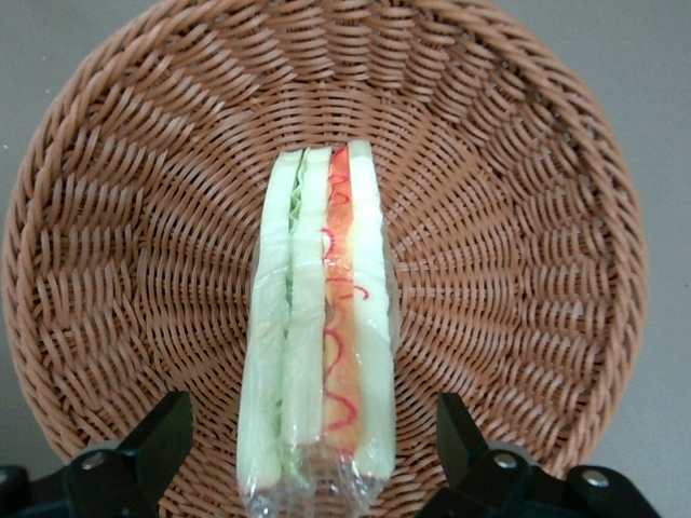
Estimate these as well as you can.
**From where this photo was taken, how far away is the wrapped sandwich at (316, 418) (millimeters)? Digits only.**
126

